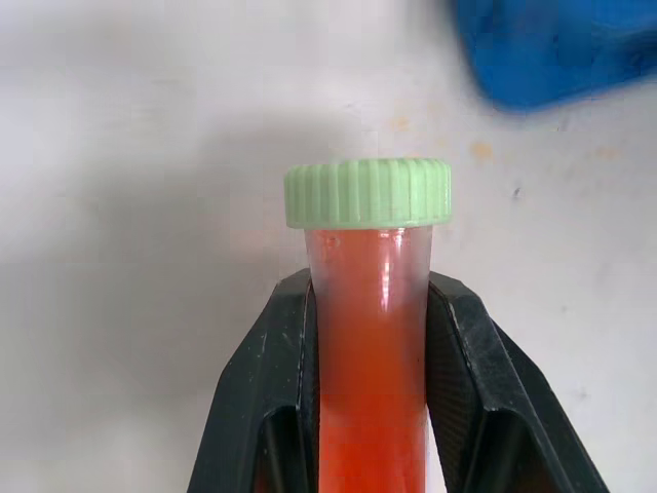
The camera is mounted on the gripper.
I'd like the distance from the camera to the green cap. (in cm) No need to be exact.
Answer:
7
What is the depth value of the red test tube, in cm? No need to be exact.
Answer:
8
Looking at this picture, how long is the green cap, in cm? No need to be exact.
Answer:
3
